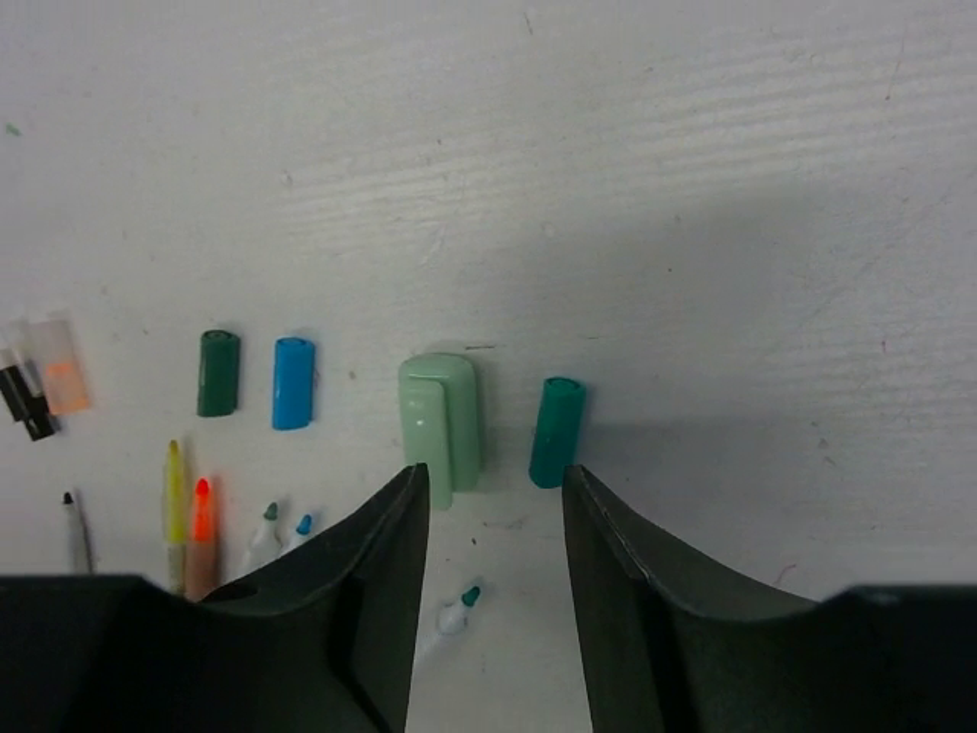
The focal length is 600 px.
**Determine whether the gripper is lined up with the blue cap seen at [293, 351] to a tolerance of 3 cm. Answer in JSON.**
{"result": false}

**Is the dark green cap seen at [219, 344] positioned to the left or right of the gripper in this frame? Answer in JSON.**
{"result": "left"}

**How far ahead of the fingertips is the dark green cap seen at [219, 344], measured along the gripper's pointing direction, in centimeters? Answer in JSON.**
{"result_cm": 6.0}

